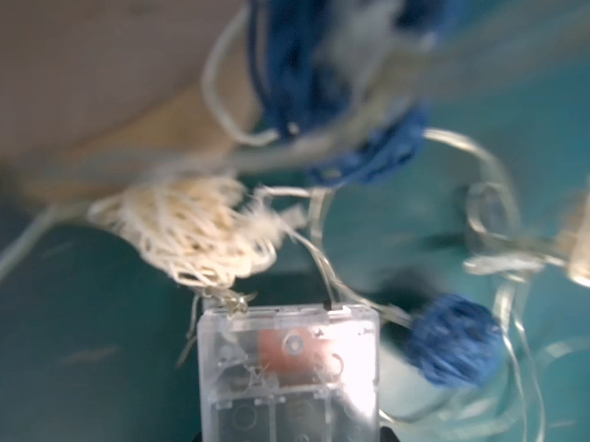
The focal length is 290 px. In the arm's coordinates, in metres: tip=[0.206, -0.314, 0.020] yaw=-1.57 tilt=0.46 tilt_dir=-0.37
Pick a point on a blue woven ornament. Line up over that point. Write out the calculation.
Blue woven ornament: at (453, 345)
Spot straight below the gripper: (292, 431)
Gap right in the image ≈ 0.053 m
Gap up in the image ≈ 0.025 m
Image right, in the arm's axes = (cos(yaw), sin(yaw)) = (cos(-1.57), sin(-1.57)) = (0.001, -1.000)
Image up, in the arm's axes = (-sin(yaw), cos(yaw)) = (1.000, 0.001)
Move = gap right × image right + gap up × image up = 0.053 × (0.001, -1.000) + 0.025 × (1.000, 0.001) = (0.025, -0.053) m
Goal = tip + move = (0.206, -0.314) + (0.025, -0.053) = (0.231, -0.367) m
Distance to move = √(0.025² + (-0.053)²) = 0.059 m
Already lined up (within 0.02 m)? 0.059 ≥ 0.02, so no
